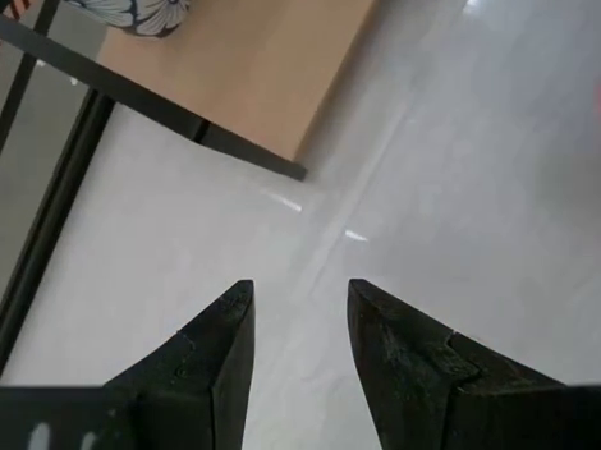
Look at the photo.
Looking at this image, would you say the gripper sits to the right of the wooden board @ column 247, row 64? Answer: yes
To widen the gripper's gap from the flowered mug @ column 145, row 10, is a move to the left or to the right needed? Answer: right
